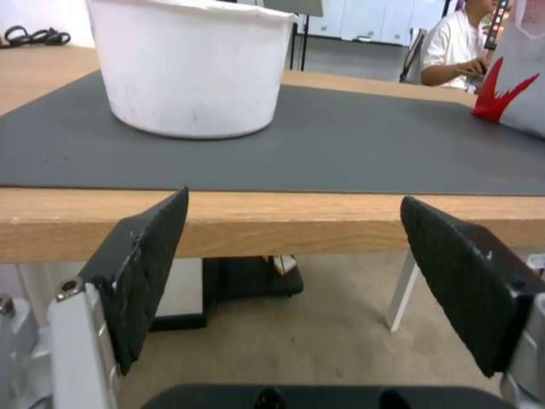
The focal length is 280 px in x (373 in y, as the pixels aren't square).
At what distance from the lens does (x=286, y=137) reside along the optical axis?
0.338 m

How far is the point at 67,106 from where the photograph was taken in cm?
32.1

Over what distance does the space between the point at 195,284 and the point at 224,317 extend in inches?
7.17

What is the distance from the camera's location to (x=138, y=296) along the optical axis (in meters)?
0.088

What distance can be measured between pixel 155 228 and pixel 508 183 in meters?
0.388

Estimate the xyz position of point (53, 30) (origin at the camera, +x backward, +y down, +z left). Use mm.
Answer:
(-666, -320, 533)

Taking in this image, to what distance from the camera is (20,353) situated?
0.233ft

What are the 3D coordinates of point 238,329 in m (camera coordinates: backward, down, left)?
(-1.127, 0.377, 0.136)

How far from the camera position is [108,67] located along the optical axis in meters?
0.267

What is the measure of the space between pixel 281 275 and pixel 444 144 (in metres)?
0.952

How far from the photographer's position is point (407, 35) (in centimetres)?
296.3

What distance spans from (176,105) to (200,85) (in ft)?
0.091

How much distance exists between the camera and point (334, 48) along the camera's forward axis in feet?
9.722

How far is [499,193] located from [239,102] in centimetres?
28.7

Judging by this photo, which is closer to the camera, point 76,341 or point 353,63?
point 76,341

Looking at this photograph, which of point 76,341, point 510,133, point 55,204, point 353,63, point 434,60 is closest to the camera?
point 76,341

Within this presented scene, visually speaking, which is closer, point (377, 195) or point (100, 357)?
point (100, 357)

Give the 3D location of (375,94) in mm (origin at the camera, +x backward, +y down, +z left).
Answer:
(-650, -198, -244)

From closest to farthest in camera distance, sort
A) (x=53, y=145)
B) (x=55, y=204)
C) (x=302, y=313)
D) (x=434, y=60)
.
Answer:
(x=55, y=204) → (x=53, y=145) → (x=302, y=313) → (x=434, y=60)

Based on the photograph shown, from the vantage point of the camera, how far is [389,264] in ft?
5.065

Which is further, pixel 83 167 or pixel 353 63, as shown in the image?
pixel 353 63

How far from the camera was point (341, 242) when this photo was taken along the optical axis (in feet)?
0.763

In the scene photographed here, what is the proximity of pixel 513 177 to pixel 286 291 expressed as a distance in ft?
3.226
